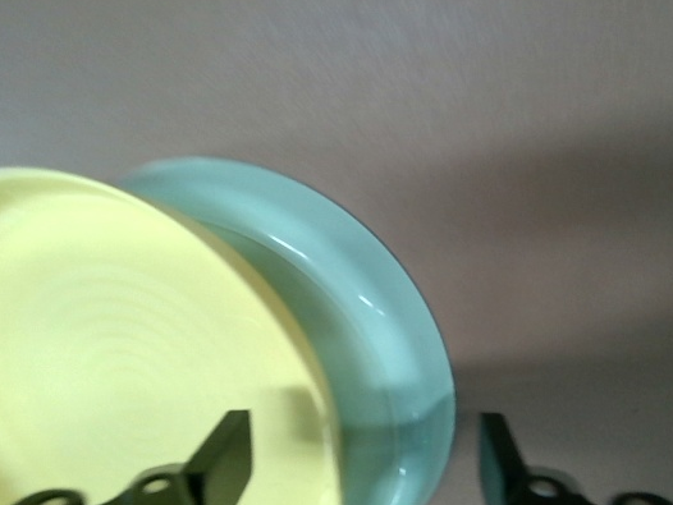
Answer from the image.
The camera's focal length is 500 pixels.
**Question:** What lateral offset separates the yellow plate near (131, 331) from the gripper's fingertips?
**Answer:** Left by 9 centimetres

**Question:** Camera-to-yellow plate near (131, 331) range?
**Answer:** About 18 centimetres

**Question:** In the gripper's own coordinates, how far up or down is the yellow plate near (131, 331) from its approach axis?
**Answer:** Up by 3 centimetres

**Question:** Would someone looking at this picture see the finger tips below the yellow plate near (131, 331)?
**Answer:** Yes

